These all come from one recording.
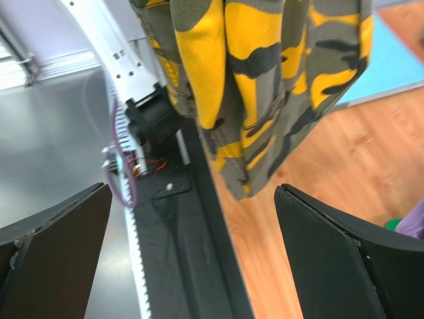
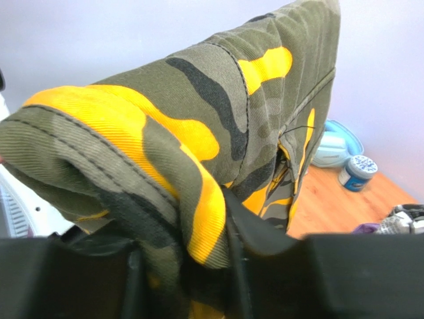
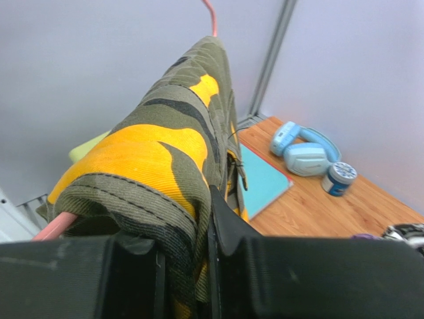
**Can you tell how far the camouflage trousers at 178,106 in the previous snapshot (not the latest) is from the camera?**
The depth is 12.6 centimetres.

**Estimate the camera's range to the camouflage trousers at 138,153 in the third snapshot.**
The depth is 10.1 centimetres.

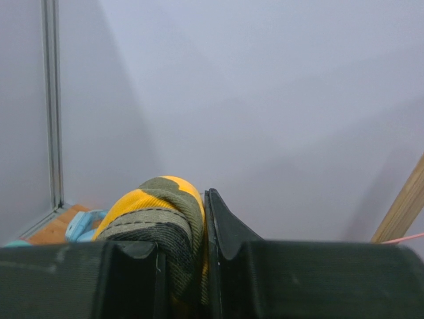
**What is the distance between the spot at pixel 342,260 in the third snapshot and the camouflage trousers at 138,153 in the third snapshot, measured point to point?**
Roughly 8.0 centimetres in a straight line.

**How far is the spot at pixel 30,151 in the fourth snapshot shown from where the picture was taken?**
The spot at pixel 30,151 in the fourth snapshot shown sits about 84.2 centimetres away.

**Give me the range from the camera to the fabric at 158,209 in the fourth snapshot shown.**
The fabric at 158,209 in the fourth snapshot shown sits about 10.3 centimetres away.

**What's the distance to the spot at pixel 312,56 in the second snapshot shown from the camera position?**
I'd estimate 21.1 centimetres.

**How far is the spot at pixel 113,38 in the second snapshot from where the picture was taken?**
Depth: 55.0 centimetres.

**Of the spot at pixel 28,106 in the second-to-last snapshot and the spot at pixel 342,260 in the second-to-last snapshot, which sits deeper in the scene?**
The farther one is the spot at pixel 28,106 in the second-to-last snapshot.

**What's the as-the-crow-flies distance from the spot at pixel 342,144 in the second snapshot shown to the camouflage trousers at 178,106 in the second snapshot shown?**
They're about 69.1 centimetres apart.

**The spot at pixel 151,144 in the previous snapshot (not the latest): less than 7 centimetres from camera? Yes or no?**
No

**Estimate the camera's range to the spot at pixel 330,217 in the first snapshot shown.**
It's about 9.9 centimetres away.

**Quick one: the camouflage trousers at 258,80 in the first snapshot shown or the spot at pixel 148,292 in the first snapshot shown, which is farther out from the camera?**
I'd go with the spot at pixel 148,292 in the first snapshot shown.

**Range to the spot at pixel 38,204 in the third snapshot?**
Somewhere near 59.3 centimetres.

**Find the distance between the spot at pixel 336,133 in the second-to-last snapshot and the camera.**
The spot at pixel 336,133 in the second-to-last snapshot sits about 87.5 centimetres away.

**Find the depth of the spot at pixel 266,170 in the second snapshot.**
About 18.3 centimetres from the camera.

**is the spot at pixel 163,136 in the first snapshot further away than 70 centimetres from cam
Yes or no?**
No

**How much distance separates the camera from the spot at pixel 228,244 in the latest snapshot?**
It's about 7.4 centimetres away.

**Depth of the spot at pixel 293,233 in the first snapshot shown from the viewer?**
12.5 centimetres, roughly.

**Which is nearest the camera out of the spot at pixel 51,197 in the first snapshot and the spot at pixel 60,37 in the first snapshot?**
The spot at pixel 51,197 in the first snapshot is nearer.

